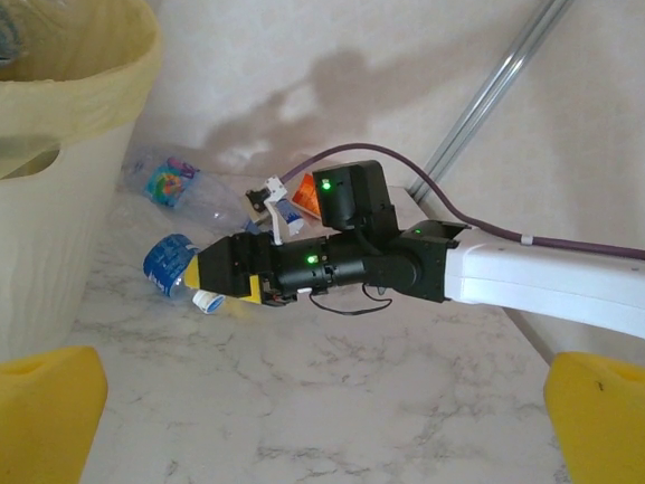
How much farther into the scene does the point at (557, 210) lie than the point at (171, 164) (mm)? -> Something like 189mm.
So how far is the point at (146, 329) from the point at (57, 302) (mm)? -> It comes to 133mm.
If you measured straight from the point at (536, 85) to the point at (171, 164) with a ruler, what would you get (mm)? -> I'd say 669mm.
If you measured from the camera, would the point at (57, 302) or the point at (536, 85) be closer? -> Closer: the point at (57, 302)
